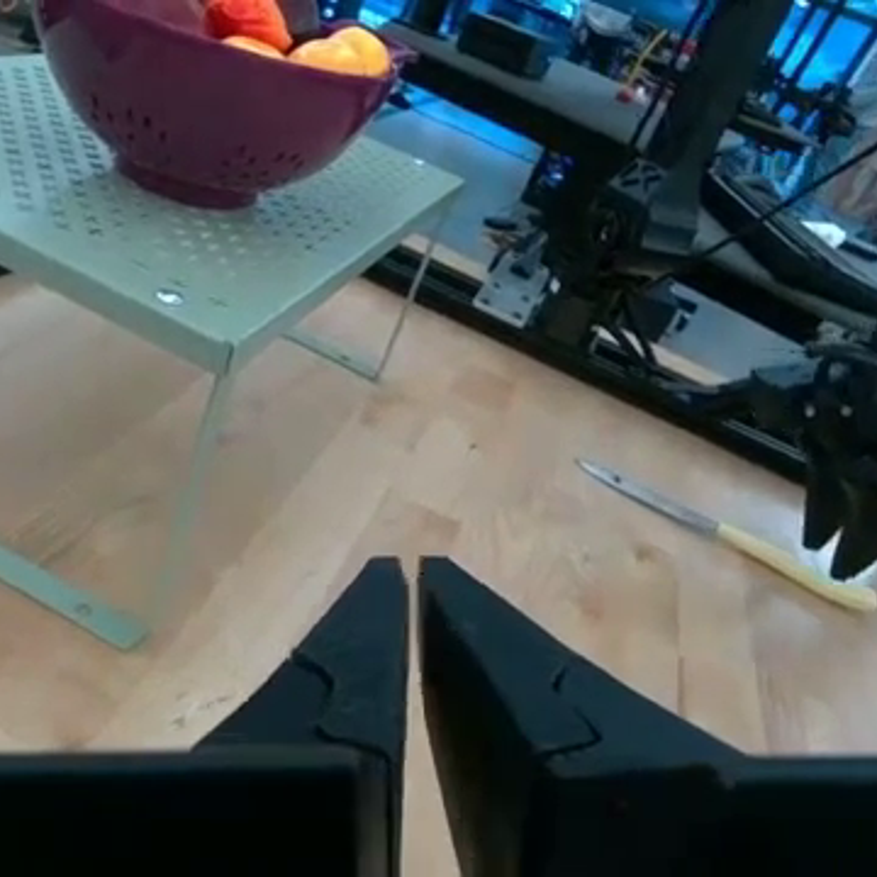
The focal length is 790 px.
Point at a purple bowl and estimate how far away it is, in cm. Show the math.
Pixel: (220, 120)
Opposite edges: (47, 55), (338, 154)
Apparent size = √((338 - 47)² + (154 - 55)²) = 307 px
True size ≈ 11.1 cm
Distance from the camera = focal length × true size / apparent size = 790 × 11.1 / 307 = 28.6 cm
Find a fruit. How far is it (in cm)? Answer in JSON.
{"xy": [378, 59], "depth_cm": 31.1}
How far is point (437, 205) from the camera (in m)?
0.453
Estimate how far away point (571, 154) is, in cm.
103.8
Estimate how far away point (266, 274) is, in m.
0.292
